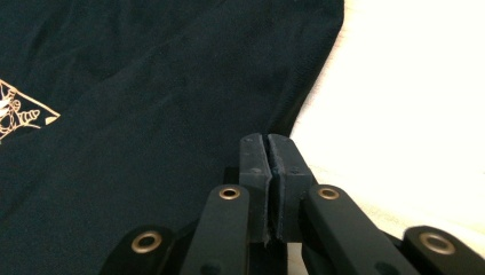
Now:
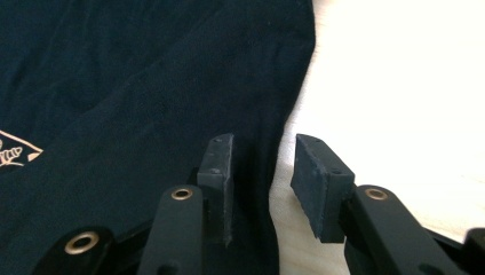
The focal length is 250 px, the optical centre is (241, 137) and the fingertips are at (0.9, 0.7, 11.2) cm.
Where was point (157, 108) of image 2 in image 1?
[176, 80]
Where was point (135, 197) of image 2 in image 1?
[147, 168]
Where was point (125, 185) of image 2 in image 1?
[140, 153]
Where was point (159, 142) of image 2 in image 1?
[177, 114]
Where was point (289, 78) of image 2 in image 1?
[311, 55]
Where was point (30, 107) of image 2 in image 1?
[49, 71]
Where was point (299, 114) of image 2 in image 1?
[314, 96]
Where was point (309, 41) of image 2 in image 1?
[337, 18]
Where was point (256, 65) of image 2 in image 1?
[279, 43]
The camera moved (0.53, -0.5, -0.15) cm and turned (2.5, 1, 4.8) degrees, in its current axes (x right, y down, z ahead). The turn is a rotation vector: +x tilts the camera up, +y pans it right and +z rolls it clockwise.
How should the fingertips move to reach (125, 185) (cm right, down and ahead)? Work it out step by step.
Same point in image 1: (140, 153)
Lens distortion: small
With the camera's turn undone = (140, 153) rotated by (-2.5, -1, -4.8) degrees = (137, 173)
Disparity in x = 137 - 125 = 12 px
Pixels from centre = 137 - 241 = -104 px
Depth = (focal length * move right - pixels from centre * move ahead) / disparity = (250 * 0.53 - (-104) * (-0.15)) / 12 = (132.5 - 15.6) / 12 = 116.9 / 12 = 9.7 cm
Right of the camera = (x - centre x) * depth / focal length = (125 - 241) * 9.7 / 250 = -4.5 cm
Down from the camera = (y - centre y) * depth / focal length = (185 - 137) * 9.7 / 250 = 1.9 cm
Offset = (right, down, depth) - fingertips = (-4.5, 1.9, 9.7) - (0.9, 0.7, 11.2) = (-5.4, 1.2, -1.5) cm
Is that point where the fingertips would close? no
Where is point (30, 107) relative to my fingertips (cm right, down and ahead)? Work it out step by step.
Same point in image 1: (49, 71)
Lens distortion: small
With the camera's turn undone = (49, 71) rotated by (-2.5, -1, -4.8) degrees = (39, 98)
Disparity in x = 39 - 30 = 9 px, too small to triangulate
Depth ≈ 14.5 cm
Right of the camera ≈ -12.4 cm
Down from the camera ≈ -1.8 cm
Offset = (right, down, depth) - fingertips = (-12.4, -1.8, 14.5) - (0.9, 0.7, 11.2) = (-13.3, -2.5, 3.3) cm
Is that point where the fingertips would close? no
